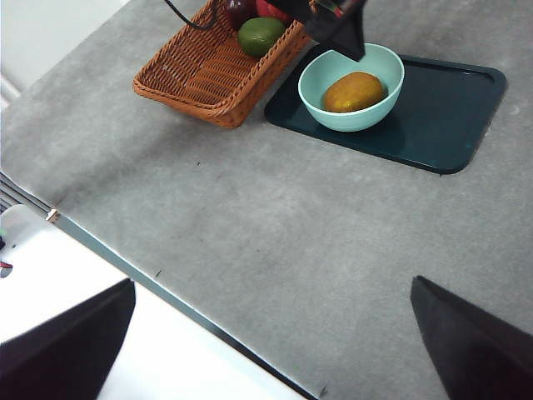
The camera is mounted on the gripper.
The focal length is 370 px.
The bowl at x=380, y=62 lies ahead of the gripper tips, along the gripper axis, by 0.378 metres.
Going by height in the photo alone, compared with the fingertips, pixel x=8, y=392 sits lower.
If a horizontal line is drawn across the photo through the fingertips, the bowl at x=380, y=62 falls above it.
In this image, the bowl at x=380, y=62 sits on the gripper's right.
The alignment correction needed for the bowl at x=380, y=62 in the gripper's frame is 0.128 metres to the right and 0.061 metres up.
